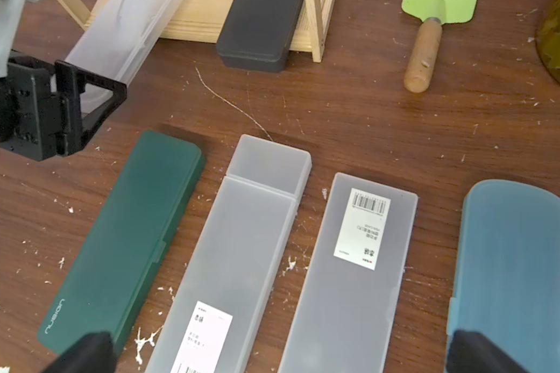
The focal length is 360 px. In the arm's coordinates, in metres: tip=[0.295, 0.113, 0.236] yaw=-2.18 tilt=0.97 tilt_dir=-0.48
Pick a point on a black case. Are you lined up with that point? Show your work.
Black case: at (256, 36)
Going straight down, the gripper lands at: (320, 358)
Gap right in the picture ~ -0.045 m
Gap up in the picture ~ 0.273 m
Picture right, in the arm's axes = (cos(yaw), sin(yaw)) = (cos(-2.18), sin(-2.18)) = (-0.572, -0.820)
Picture up, in the arm's axes = (-sin(yaw), cos(yaw)) = (0.820, -0.572)
Move = gap right * picture right + gap up * picture up = -0.045 * (-0.572, -0.820) + 0.273 * (0.820, -0.572) = (0.250, -0.119) m
Goal = tip + move = (0.295, 0.113) + (0.250, -0.119) = (0.545, -0.006) m
Length of the move = sqrt(0.250**2 + (-0.119)**2) = 0.277 m
Lined up (within 0.02 m)? 0.277 >= 0.02, so no
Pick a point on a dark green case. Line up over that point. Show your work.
Dark green case: at (112, 273)
Going straight down, the gripper lands at: (320, 358)
Gap right in the picture ~ -0.183 m
Gap up in the picture ~ 0.061 m
Picture right, in the arm's axes = (cos(yaw), sin(yaw)) = (cos(-2.18), sin(-2.18)) = (-0.572, -0.820)
Picture up, in the arm's axes = (-sin(yaw), cos(yaw)) = (0.820, -0.572)
Move = gap right * picture right + gap up * picture up = -0.183 * (-0.572, -0.820) + 0.061 * (0.820, -0.572) = (0.155, 0.115) m
Goal = tip + move = (0.295, 0.113) + (0.155, 0.115) = (0.450, 0.228) m
Length of the move = sqrt(0.155**2 + 0.115**2) = 0.193 m
Lined up before moving (within 0.02 m)? 0.193 >= 0.02, so no
